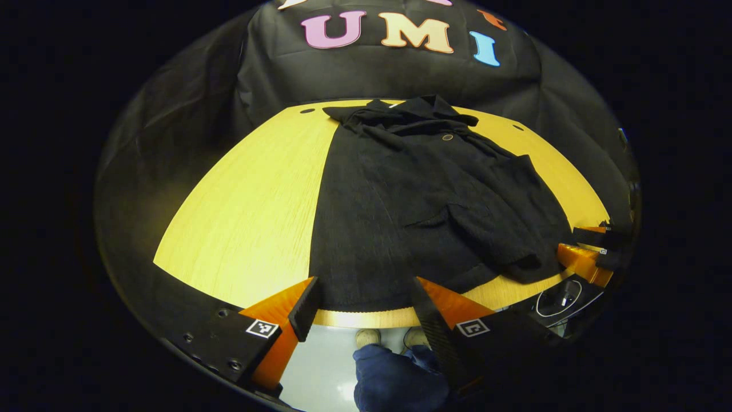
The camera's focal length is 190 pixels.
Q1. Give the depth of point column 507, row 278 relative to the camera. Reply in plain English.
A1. Point column 507, row 278 appears at a camera distance of 12.6 cm.

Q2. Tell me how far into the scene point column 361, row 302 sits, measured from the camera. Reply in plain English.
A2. Point column 361, row 302 lies at roughly 12.8 cm from the camera.

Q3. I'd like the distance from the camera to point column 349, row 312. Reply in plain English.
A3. The camera is separated from point column 349, row 312 by 12.3 cm.

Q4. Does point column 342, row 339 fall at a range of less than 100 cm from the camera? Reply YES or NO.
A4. YES

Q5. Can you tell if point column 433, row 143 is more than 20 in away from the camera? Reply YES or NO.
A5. NO

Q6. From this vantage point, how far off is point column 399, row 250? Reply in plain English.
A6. The depth of point column 399, row 250 is 15.5 cm.

